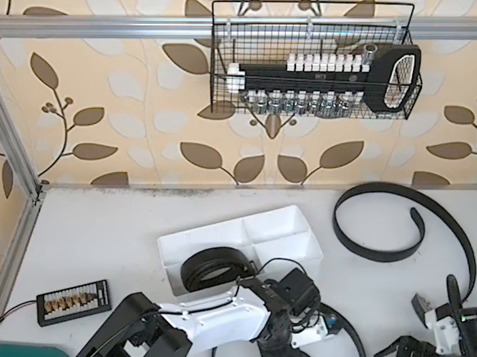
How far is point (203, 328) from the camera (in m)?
0.574
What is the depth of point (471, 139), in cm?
115.3
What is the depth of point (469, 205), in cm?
119.0
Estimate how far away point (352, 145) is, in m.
1.179
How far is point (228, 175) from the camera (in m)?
1.241
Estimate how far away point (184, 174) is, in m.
1.225
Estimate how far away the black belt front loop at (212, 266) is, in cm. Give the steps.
Endpoints: (179, 278), (245, 254)
Real span ≈ 13.8 cm
Span in pixels = √((245 - 179)² + (278 - 254)²) = 70 px
Focal length ≈ 500 px
Distance = focal length × real span / span in pixels = 500 × 13.8 / 70 = 98.6 cm
